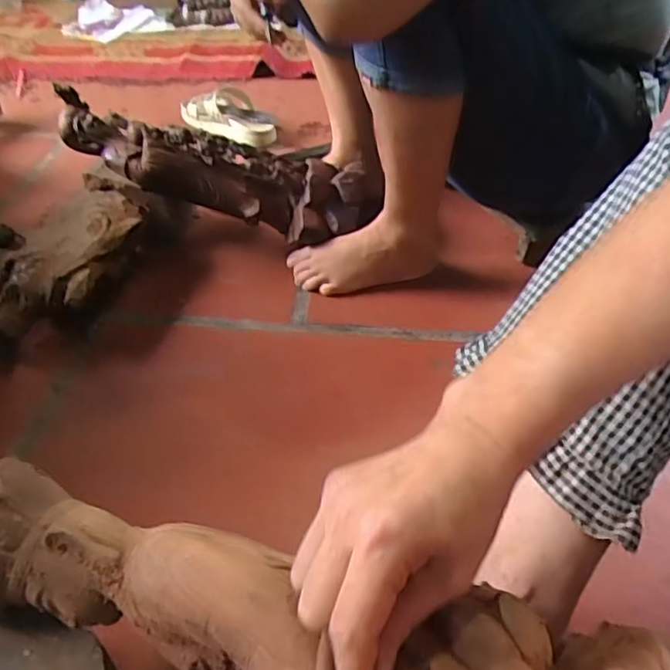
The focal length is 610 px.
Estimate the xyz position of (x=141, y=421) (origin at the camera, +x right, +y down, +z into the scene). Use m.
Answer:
(-0.209, 0.094, 0.662)

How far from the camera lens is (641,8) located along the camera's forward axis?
66.2 centimetres

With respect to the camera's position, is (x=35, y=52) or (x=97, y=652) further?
(x=35, y=52)

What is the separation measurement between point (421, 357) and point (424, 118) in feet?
0.876

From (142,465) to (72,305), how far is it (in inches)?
8.37

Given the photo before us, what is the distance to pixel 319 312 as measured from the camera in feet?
2.561

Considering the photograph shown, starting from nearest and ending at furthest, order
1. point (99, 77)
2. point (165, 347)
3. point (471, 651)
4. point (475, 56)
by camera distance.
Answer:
point (471, 651), point (475, 56), point (165, 347), point (99, 77)

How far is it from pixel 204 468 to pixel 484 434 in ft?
1.313

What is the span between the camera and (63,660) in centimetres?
34.6

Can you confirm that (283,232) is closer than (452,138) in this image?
No

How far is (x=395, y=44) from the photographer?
54.2 cm

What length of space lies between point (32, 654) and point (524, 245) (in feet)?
2.362

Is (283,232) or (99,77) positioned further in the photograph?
(99,77)

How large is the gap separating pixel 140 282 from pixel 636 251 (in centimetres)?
64.3

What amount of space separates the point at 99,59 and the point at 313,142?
64.3 cm

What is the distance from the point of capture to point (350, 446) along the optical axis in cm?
63.3

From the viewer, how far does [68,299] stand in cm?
69.7

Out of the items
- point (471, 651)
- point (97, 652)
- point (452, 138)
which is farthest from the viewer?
point (452, 138)

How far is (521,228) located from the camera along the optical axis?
2.702 ft

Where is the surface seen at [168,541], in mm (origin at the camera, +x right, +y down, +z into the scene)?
(-86, 106, 314)

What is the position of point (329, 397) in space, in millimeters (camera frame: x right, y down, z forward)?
(-7, 71, 695)

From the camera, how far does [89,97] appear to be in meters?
1.365

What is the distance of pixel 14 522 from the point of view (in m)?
0.346
